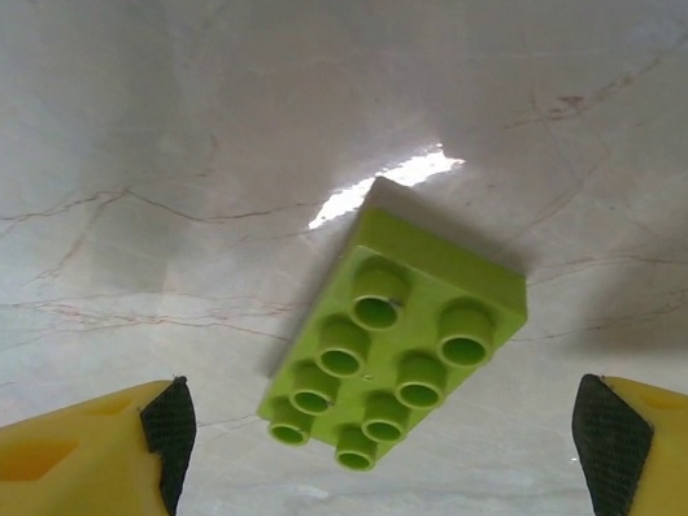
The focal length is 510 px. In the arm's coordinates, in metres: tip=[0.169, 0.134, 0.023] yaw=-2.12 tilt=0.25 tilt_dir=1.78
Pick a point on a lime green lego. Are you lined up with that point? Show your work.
Lime green lego: pixel (413, 311)
Going straight down, the gripper lands at: (386, 382)
Gap right in the picture ~ 0.004 m
Gap up in the picture ~ 0.018 m
Picture right, in the arm's axes = (cos(yaw), sin(yaw)) = (cos(-2.12), sin(-2.12)) = (-0.522, -0.853)
Picture up, in the arm's axes = (-sin(yaw), cos(yaw)) = (0.853, -0.522)
Move = gap right * picture right + gap up * picture up = 0.004 * (-0.522, -0.853) + 0.018 * (0.853, -0.522) = (0.013, -0.013) m
Target = tip + move = (0.169, 0.134) + (0.013, -0.013) = (0.182, 0.121) m
Length of the move = sqrt(0.013**2 + (-0.013)**2) = 0.018 m
Lined up (within 0.02 m)? 0.018 < 0.02, so yes
